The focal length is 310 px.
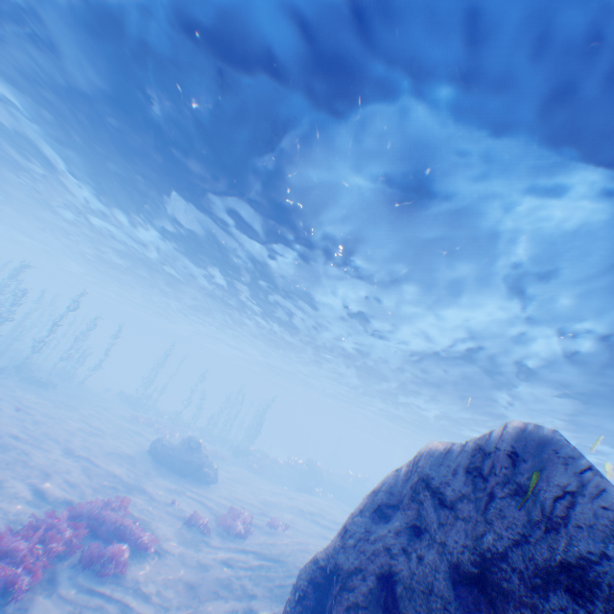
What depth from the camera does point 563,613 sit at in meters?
2.65

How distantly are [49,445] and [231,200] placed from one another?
1465 cm

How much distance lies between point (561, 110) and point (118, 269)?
39.8 metres

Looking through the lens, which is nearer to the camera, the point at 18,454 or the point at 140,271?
the point at 18,454

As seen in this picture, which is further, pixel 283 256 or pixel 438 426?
pixel 438 426

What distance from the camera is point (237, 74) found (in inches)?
315

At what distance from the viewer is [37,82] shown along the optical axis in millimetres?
11852

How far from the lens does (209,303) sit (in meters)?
31.0

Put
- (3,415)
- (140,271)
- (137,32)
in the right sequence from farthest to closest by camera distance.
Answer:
(140,271)
(3,415)
(137,32)

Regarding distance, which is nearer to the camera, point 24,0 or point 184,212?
point 24,0

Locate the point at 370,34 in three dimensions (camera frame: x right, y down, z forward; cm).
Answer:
(126, -538, 605)

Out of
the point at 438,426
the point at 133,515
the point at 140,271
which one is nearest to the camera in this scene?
the point at 133,515

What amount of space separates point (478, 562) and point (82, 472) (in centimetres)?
1650

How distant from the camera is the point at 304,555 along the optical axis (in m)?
12.5

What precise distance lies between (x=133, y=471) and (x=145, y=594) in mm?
9733

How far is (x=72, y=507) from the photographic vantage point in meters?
10.3

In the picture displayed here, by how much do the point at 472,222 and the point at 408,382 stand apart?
18.8 meters

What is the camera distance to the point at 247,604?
8.92 metres

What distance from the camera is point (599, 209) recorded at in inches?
278

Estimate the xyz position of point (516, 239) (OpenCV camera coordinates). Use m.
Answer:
(5.96, -1.92, 8.73)

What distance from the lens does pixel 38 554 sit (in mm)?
7805

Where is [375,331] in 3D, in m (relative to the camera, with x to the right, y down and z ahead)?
(4.22, 1.51, 18.91)

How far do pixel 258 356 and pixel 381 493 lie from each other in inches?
1646
